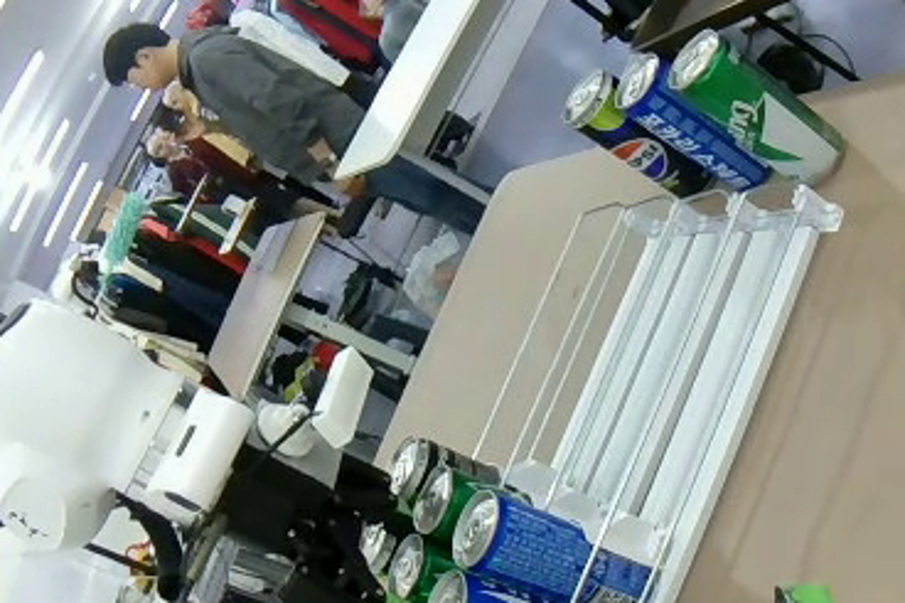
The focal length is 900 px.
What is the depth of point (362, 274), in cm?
369.3
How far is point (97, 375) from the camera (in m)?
0.503
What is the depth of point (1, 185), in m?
3.812
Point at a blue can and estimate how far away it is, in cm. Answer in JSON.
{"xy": [645, 97], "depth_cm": 63.8}
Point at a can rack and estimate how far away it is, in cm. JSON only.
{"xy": [662, 358], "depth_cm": 70.2}
